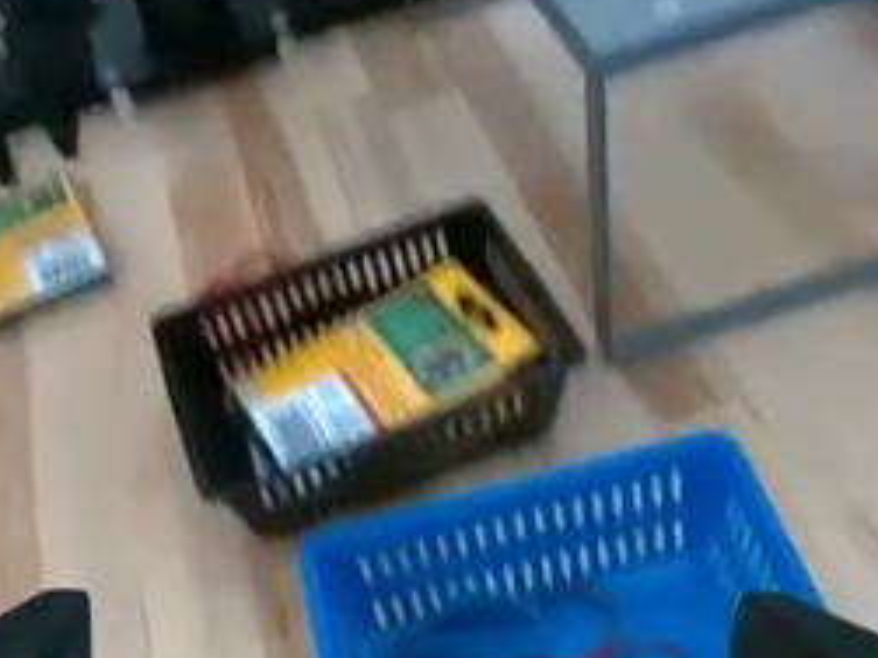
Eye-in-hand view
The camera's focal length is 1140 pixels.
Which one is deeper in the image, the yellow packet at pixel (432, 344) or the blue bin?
The yellow packet, I'd say.
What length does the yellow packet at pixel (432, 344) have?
0.118 meters or so.
